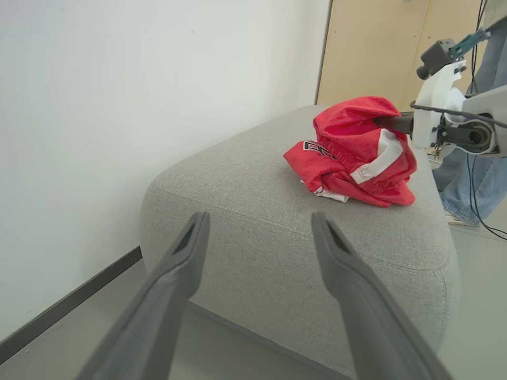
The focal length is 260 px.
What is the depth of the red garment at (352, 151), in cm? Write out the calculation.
Actual size ≈ 19.2 cm
Edge pixels: (287, 151), (411, 151)
Apparent size = 411 − 287 = 124 px
Depth = focal length × actual size / apparent size = 260 × 19.2 / 124 = 40.3 cm
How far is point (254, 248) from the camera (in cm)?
40.9
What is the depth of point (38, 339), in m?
0.554
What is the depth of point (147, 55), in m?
0.612
